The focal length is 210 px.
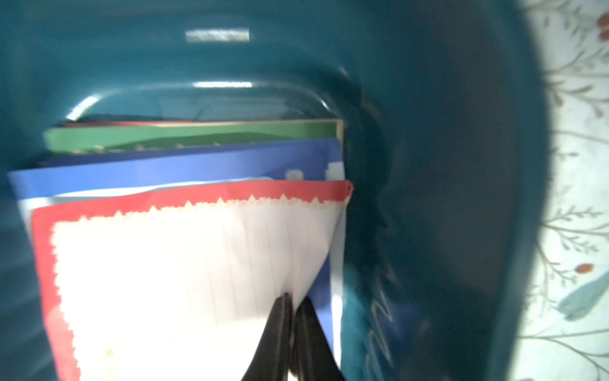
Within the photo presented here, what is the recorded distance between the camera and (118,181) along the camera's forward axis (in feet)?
0.257

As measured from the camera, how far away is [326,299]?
9.2cm

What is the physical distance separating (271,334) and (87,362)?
0.269 ft

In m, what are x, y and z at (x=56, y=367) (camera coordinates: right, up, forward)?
(-0.092, -0.065, 0.083)

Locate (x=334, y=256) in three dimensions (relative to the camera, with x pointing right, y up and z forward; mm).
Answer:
(17, -27, 91)

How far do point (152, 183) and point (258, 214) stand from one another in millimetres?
41

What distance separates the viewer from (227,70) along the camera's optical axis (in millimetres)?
81

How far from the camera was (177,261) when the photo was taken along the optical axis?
0.083 metres

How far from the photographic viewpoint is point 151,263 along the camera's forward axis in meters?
0.083

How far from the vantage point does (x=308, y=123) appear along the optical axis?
0.083 meters

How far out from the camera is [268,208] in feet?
0.268

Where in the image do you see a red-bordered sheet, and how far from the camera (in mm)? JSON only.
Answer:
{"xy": [180, 264], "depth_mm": 83}

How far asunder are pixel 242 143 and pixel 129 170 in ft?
0.136

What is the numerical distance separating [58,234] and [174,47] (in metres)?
0.077

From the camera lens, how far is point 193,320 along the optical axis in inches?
3.35
